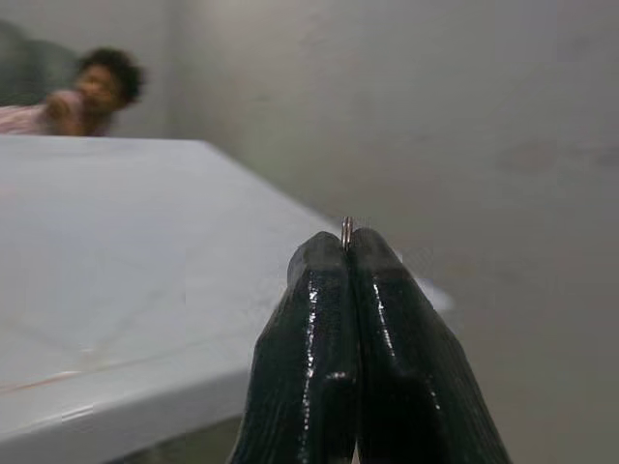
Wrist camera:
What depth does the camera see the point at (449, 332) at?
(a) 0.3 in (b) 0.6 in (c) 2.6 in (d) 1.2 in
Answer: (c)
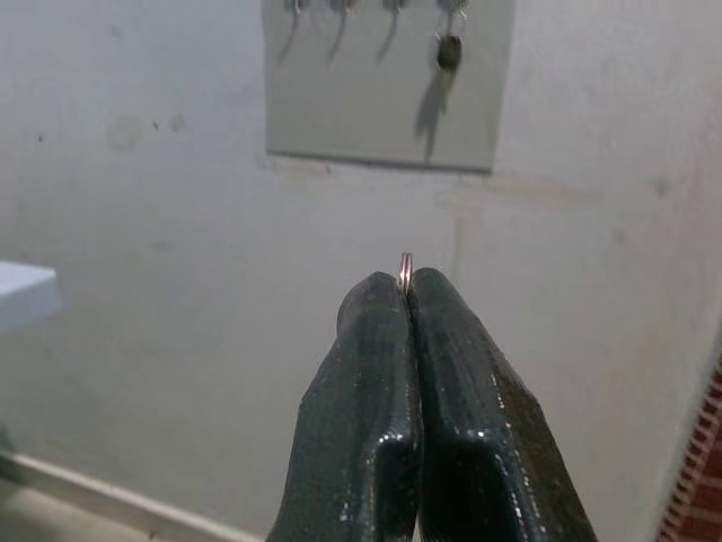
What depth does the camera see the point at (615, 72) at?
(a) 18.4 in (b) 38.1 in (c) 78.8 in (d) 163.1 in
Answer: (a)
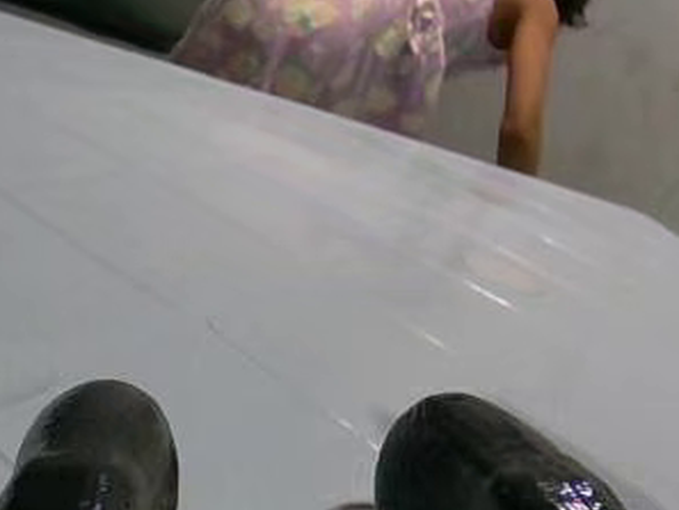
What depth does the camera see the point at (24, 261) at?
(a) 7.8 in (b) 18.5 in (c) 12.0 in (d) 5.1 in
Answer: (c)
